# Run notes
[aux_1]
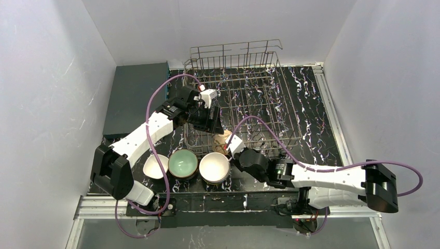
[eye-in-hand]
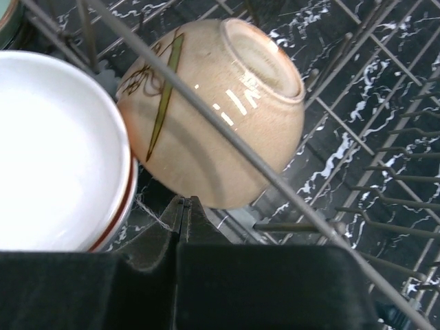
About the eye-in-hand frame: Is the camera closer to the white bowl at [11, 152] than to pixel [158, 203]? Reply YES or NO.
YES

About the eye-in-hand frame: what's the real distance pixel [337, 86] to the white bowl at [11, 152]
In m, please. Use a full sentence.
Pixel [337, 86] and the white bowl at [11, 152] are 0.325 metres apart.

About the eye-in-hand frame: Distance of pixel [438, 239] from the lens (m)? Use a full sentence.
The camera sees pixel [438, 239] at a depth of 0.348 metres.

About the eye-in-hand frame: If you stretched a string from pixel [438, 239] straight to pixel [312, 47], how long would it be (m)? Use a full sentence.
The straight-line distance between pixel [438, 239] and pixel [312, 47] is 0.258 metres.

